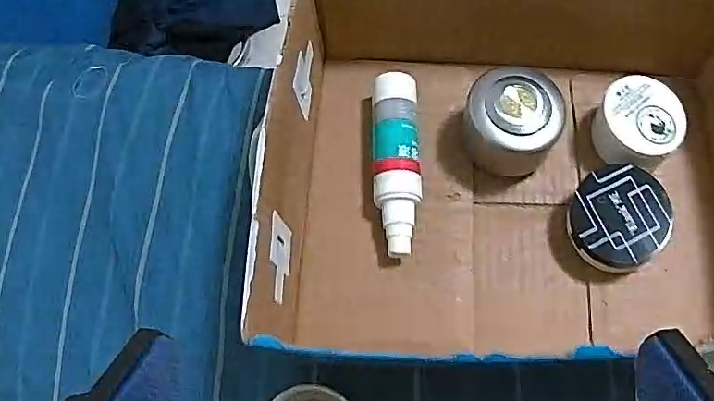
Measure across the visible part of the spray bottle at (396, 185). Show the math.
Real size ≈ 13.4 cm
Edges: (393, 71), (399, 259)
Size in pixels = sqrt((399 - 393)^2 + (259 - 71)^2) = 188 px
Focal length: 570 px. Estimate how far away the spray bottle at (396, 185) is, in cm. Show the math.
Depth = focal length * real size / size in pixels = 570 * 13.4 / 188 = 40.6 cm
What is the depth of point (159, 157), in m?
0.411
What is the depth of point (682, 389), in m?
0.089
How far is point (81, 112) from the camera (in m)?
0.421
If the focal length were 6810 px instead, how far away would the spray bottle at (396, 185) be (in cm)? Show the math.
Depth = focal length * real size / size in pixels = 6810 * 13.4 / 188 = 485.4 cm
